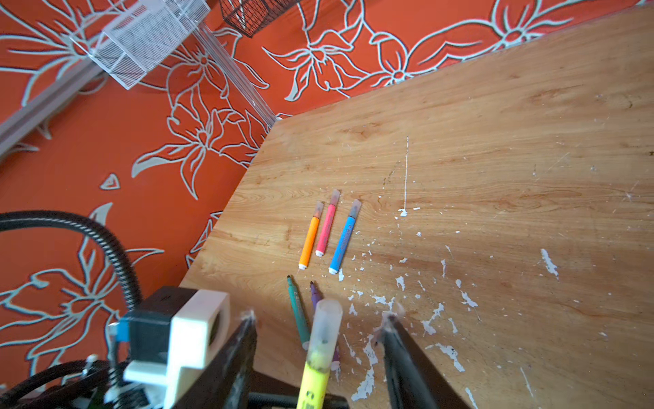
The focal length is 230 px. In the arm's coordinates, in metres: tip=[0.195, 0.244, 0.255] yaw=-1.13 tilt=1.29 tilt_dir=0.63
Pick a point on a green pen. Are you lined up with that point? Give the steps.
Green pen: pixel (297, 311)
Where the gripper would land if lowered straight down: (445, 390)
Offset right in the picture ≈ -0.184 m
Offset up in the picture ≈ 0.103 m
Picture right, in the arm's axes = (cos(yaw), sin(yaw)) = (cos(-1.13), sin(-1.13)) = (0.427, -0.904)
Picture up, in the arm's axes = (-sin(yaw), cos(yaw)) = (0.904, 0.427)
Move = offset right × picture right + offset up × picture up = -0.184 × (0.427, -0.904) + 0.103 × (0.904, 0.427) = (0.015, 0.210) m
New position = tip + move = (0.195, 0.244) + (0.015, 0.210) = (0.210, 0.454) m
Length of the move = √(0.015² + 0.210²) = 0.211 m
Lined up (within 0.02 m)? 0.211 ≥ 0.02, so no
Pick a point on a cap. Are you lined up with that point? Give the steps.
Cap: pixel (325, 325)
Where the gripper would land if lowered straight down: (445, 390)
Offset right in the picture ≈ -0.015 m
Offset up in the picture ≈ 0.012 m
Picture right, in the arm's axes = (cos(yaw), sin(yaw)) = (cos(-1.13), sin(-1.13)) = (0.427, -0.904)
Picture up, in the arm's axes = (-sin(yaw), cos(yaw)) = (0.904, 0.427)
Move = offset right × picture right + offset up × picture up = -0.015 × (0.427, -0.904) + 0.012 × (0.904, 0.427) = (0.004, 0.019) m
New position = tip + move = (0.195, 0.244) + (0.004, 0.019) = (0.199, 0.263) m
Length of the move = √(0.004² + 0.019²) = 0.019 m
Lined up (within 0.02 m)? 0.019 < 0.02, so yes
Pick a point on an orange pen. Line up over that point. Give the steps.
Orange pen: pixel (309, 244)
Where the gripper would land if lowered straight down: (445, 390)
Offset right in the picture ≈ -0.164 m
Offset up in the picture ≈ 0.213 m
Picture right, in the arm's axes = (cos(yaw), sin(yaw)) = (cos(-1.13), sin(-1.13)) = (0.427, -0.904)
Picture up, in the arm's axes = (-sin(yaw), cos(yaw)) = (0.904, 0.427)
Move = offset right × picture right + offset up × picture up = -0.164 × (0.427, -0.904) + 0.213 × (0.904, 0.427) = (0.123, 0.239) m
New position = tip + move = (0.195, 0.244) + (0.123, 0.239) = (0.318, 0.483) m
Length of the move = √(0.123² + 0.239²) = 0.269 m
Lined up before the move (within 0.02 m)? 0.269 ≥ 0.02, so no
